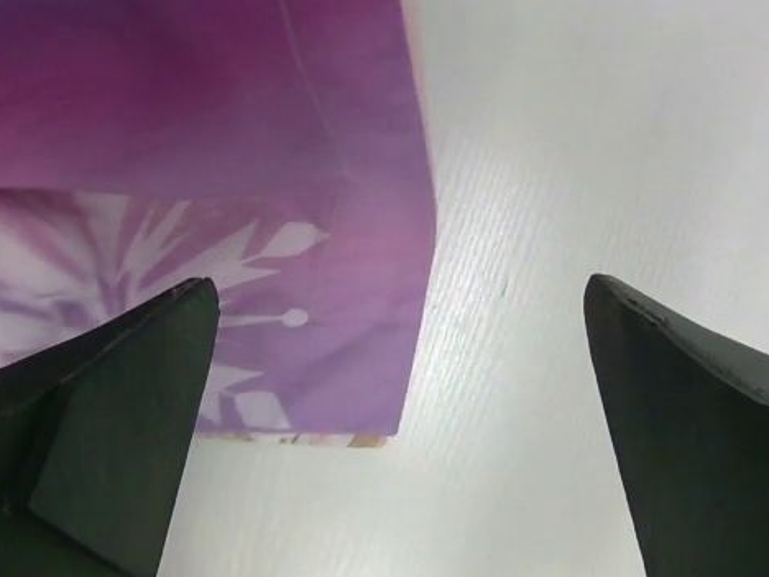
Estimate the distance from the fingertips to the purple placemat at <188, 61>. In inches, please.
5.2 inches.
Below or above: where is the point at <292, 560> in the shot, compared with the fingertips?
Below.
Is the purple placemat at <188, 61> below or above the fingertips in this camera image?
Above.
